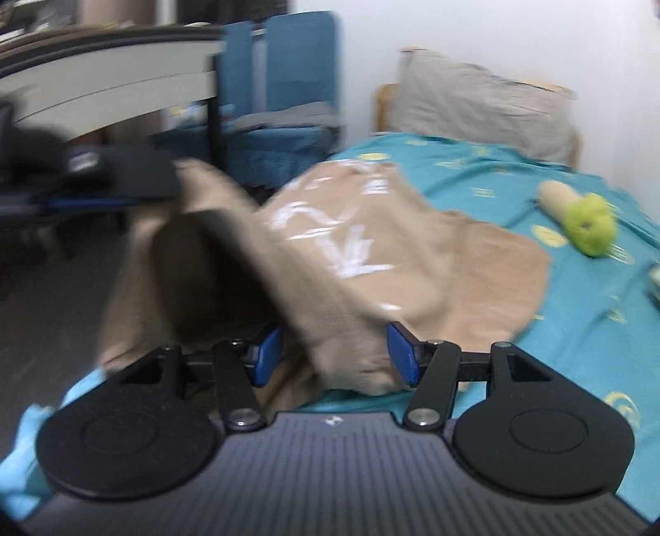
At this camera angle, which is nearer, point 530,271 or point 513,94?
point 530,271

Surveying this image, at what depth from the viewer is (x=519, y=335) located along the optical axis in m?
0.26

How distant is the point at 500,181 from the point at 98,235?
181.7cm

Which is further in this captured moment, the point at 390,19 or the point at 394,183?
the point at 390,19

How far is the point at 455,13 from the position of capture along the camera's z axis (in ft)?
2.87

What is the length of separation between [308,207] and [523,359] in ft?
0.81

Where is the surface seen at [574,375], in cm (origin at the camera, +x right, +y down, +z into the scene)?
(22.6, 11.3, 20.9)

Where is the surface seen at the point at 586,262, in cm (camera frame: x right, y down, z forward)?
(42.3, 1.0, 39.0)

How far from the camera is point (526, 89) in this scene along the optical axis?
844mm

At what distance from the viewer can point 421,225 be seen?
29.3cm

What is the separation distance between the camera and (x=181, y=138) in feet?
3.65

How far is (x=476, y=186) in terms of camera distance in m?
0.60

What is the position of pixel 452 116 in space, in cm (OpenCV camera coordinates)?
(39.9, -47.9, 91.6)

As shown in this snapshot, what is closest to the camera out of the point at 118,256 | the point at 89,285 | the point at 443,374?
the point at 443,374

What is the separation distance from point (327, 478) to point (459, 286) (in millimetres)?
286

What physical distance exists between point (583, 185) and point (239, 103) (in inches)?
60.02

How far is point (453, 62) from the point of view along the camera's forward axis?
35.61 inches

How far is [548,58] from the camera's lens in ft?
2.66

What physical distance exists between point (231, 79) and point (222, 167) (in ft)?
2.62

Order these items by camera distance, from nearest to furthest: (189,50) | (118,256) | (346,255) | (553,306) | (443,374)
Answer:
(443,374) < (346,255) < (553,306) < (189,50) < (118,256)

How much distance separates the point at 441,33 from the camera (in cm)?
94.6

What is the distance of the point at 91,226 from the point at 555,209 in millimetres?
2083
